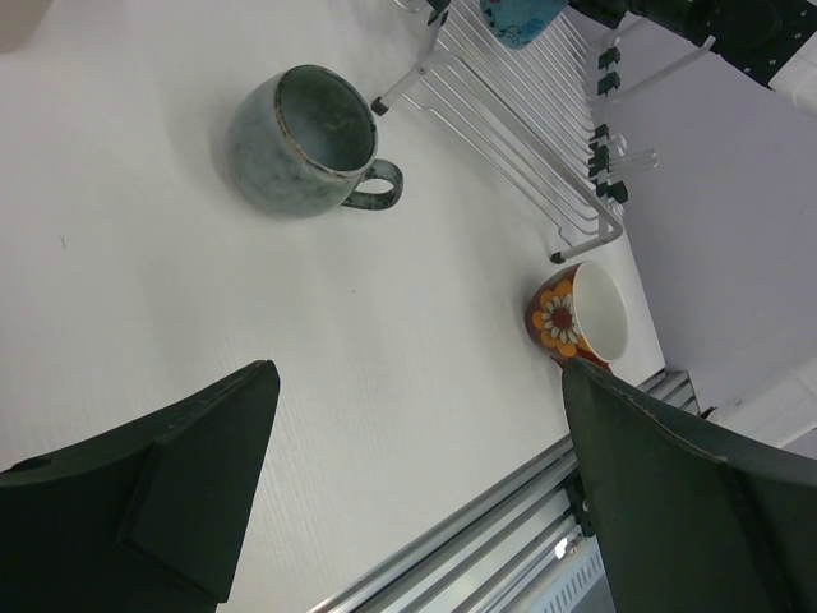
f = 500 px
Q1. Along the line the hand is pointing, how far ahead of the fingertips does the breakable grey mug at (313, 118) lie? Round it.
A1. about 26 cm

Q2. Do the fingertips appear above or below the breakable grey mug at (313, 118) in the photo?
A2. below

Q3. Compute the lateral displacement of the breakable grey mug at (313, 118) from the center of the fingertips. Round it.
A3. 8 cm to the left

